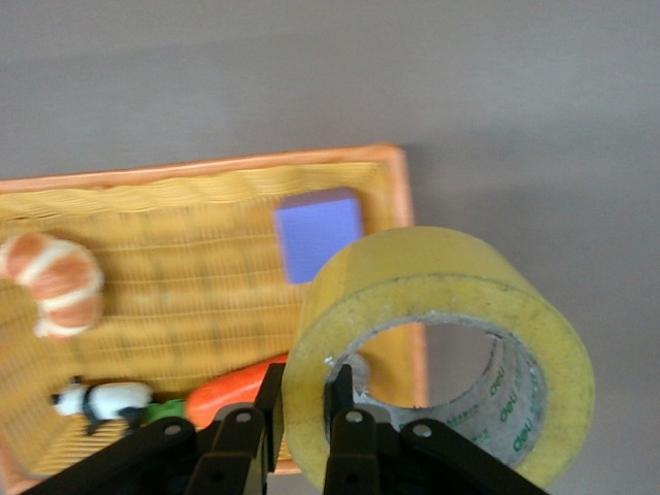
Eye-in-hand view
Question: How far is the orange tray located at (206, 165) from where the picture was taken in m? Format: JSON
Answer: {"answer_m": 0.293}

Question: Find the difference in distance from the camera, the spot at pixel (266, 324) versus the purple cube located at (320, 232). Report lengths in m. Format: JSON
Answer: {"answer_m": 0.088}

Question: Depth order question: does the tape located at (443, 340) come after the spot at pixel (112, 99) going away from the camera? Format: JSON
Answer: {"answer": true}

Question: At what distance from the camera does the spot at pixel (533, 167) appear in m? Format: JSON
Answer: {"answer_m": 0.360}

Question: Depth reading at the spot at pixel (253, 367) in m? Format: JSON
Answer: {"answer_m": 0.391}

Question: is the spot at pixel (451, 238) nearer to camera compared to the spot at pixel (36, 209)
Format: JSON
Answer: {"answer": true}

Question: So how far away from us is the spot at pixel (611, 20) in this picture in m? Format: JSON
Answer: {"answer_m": 0.329}

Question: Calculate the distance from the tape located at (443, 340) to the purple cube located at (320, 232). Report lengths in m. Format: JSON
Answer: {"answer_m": 0.191}

